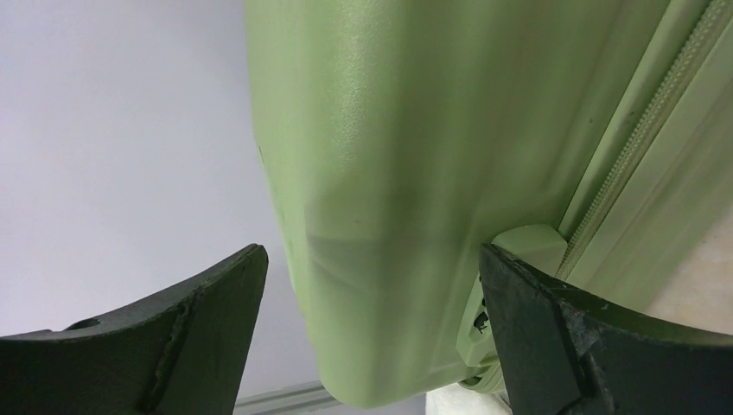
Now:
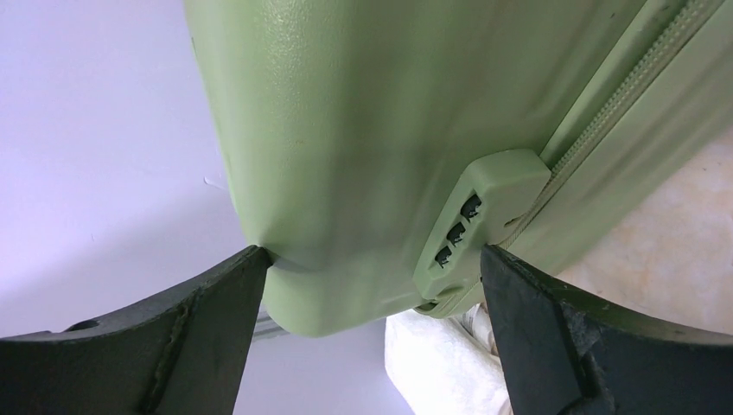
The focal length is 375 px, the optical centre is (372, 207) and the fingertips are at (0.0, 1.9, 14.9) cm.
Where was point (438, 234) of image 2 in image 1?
[475, 301]
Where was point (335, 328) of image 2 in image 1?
[384, 399]
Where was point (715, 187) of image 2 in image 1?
[716, 258]
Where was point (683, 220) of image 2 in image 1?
[694, 289]
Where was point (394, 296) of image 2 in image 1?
[439, 365]
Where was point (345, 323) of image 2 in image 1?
[393, 395]
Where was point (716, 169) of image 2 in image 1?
[713, 241]
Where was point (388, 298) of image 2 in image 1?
[434, 368]
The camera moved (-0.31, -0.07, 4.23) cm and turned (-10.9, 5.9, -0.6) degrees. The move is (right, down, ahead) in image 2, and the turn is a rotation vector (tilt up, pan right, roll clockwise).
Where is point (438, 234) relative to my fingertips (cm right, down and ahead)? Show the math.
Match in image 1: (475, 301)
Lens distortion: small
With the camera's turn undone = (475, 301) rotated by (10.9, -5.9, 0.6) degrees = (432, 227)
Parallax in y = 227 − 234 = -7 px, too small to triangulate
Depth by eye ≈ 15.1 cm
Right of the camera = (x − centre x) × depth ÷ focal length = (438 − 372) × 15.1 ÷ 375 = 2.7 cm
Down from the camera = (y − centre y) × depth ÷ focal length = (234 − 207) × 15.1 ÷ 375 = 1.1 cm
From the fingertips = (right, down, depth) − fingertips = (2.7, 1.1, 15.1) − (0.0, 1.9, 14.9) = (2.7, -0.8, 0.2) cm
Would closing now pinch that exact spot? maybe
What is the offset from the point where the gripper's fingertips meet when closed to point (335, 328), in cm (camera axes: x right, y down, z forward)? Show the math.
Match in image 1: (384, 399)
Lens distortion: too large to triangulate
Depth by eye ≈ 19.9 cm
Right of the camera = (x − centre x) × depth ÷ focal length = (335 − 372) × 19.9 ÷ 375 = -2.0 cm
Down from the camera = (y − centre y) × depth ÷ focal length = (328 − 207) × 19.9 ÷ 375 = 6.4 cm
From the fingertips = (right, down, depth) − fingertips = (-2.0, 6.4, 19.9) − (0.0, 1.9, 14.9) = (-2.0, 4.5, 5.0) cm
Would closing now pinch that exact spot? no
